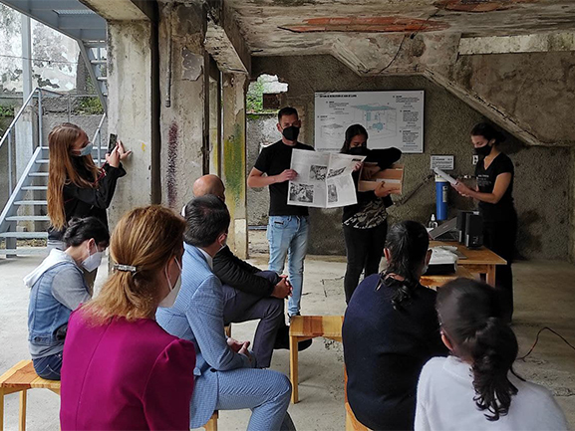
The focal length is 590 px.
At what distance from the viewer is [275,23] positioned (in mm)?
5626

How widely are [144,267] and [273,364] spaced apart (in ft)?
8.08

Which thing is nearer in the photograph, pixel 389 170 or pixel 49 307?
pixel 49 307

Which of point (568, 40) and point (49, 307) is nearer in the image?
point (49, 307)

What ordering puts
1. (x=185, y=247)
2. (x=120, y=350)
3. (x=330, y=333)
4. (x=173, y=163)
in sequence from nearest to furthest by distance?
(x=120, y=350) → (x=185, y=247) → (x=330, y=333) → (x=173, y=163)

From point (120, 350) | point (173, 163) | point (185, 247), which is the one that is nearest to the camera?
point (120, 350)

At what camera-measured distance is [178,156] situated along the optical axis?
154 inches

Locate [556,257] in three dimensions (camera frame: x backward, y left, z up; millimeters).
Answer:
(-7748, -3559, -554)

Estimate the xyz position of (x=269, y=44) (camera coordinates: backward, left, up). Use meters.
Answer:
(-6.85, 0.21, 2.00)

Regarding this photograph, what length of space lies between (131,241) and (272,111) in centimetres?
1044

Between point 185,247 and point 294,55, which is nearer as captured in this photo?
point 185,247

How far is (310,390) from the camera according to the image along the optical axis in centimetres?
344

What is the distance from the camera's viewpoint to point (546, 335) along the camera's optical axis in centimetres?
445

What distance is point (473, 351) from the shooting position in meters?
1.43

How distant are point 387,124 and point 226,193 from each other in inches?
90.3

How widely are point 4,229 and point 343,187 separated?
223 inches

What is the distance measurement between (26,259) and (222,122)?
10.5 feet

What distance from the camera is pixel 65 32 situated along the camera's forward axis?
272 inches

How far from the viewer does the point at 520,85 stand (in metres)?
6.35

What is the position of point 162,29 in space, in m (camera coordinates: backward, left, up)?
(-3.87, 0.82, 1.23)

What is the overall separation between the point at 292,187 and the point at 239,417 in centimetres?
175

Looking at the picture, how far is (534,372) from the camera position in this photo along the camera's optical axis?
371 centimetres

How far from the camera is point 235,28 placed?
5636 mm
